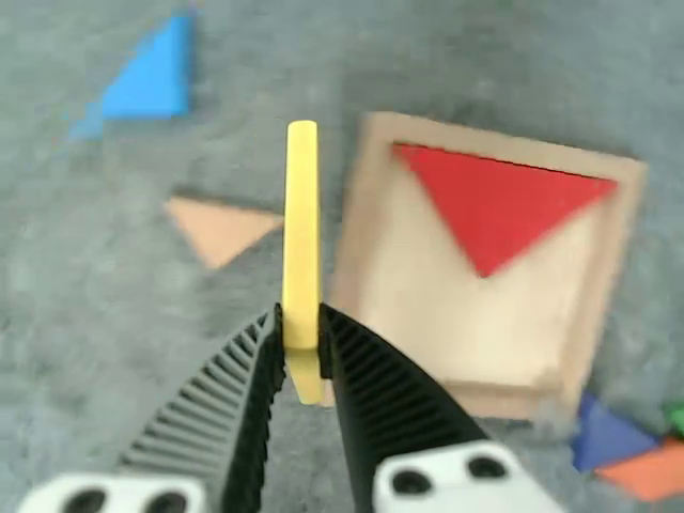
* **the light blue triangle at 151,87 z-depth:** 17.6 centimetres
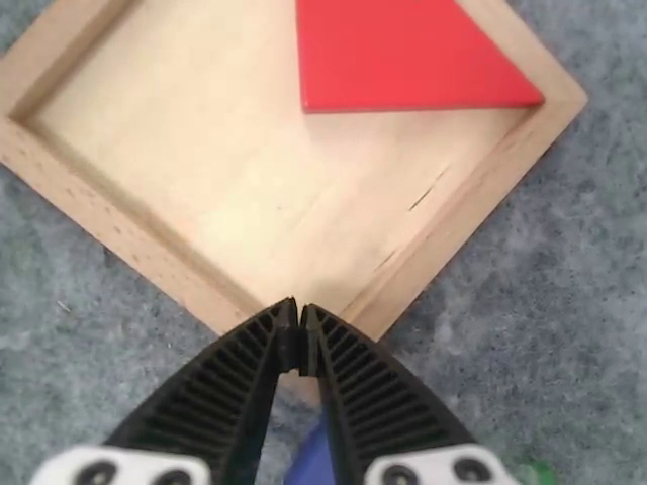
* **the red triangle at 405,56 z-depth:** 12.5 centimetres
